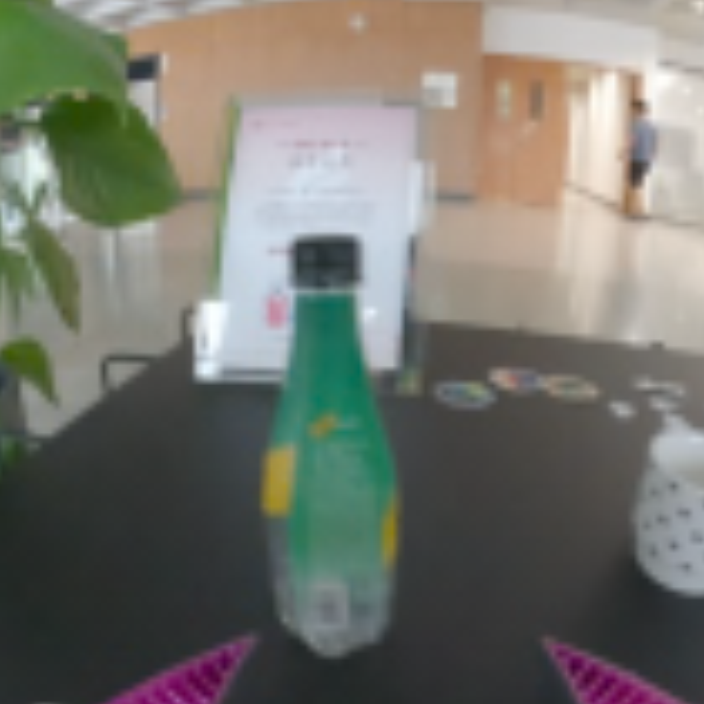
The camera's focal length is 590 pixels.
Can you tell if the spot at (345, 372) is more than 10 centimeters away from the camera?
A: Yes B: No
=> A
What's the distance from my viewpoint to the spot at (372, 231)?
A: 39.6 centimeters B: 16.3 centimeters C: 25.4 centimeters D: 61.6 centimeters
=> D
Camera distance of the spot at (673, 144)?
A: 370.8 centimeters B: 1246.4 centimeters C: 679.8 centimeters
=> C
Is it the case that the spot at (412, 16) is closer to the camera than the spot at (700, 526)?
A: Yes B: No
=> B
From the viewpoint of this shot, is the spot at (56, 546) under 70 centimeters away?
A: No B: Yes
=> B
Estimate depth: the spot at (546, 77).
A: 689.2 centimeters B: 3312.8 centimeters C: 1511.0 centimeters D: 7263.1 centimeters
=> A
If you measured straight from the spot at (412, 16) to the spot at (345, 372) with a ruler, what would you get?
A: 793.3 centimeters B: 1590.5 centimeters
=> A
